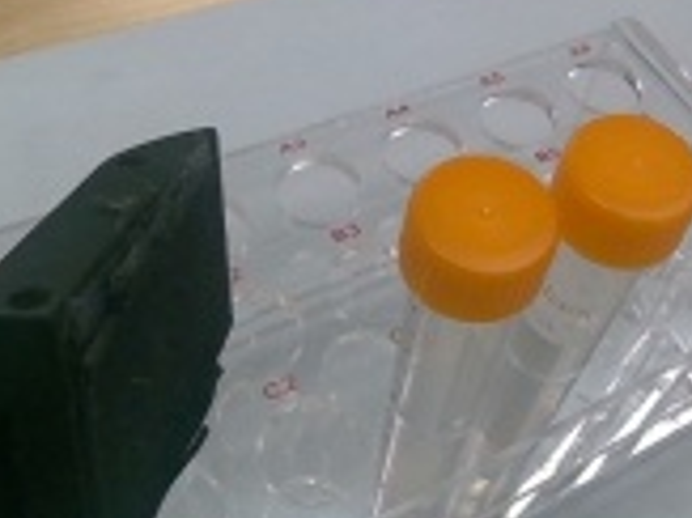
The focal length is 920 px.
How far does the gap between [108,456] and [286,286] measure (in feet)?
0.325

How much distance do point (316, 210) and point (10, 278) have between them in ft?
0.369

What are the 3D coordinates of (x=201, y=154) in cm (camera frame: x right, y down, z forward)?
(-1.4, -1.1, 9.6)

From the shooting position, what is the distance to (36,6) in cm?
34.1

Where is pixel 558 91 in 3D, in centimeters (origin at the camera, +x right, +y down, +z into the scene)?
(4.8, -3.8, 20.3)

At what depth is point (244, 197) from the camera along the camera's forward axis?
0.605 ft

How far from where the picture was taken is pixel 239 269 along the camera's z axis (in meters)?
0.175

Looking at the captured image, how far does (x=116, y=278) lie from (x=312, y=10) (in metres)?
0.254

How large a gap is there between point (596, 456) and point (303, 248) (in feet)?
0.320

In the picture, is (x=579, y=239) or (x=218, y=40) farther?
(x=218, y=40)

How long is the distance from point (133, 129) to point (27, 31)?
80 mm

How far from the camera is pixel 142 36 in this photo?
30.5 cm

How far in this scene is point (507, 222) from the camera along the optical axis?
0.120 m

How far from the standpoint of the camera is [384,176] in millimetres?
189

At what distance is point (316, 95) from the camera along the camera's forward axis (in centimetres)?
29.5

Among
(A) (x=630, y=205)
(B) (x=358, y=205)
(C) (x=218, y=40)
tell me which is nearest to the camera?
(A) (x=630, y=205)

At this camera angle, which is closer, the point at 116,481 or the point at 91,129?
the point at 116,481

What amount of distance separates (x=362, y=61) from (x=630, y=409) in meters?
0.146

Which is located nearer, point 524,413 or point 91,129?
point 524,413

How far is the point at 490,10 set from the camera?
320 millimetres

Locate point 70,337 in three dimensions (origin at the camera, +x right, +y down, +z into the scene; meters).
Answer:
(-0.020, 0.006, 0.071)

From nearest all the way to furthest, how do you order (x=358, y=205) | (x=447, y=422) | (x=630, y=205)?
(x=630, y=205) → (x=447, y=422) → (x=358, y=205)

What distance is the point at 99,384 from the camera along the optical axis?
0.074 m
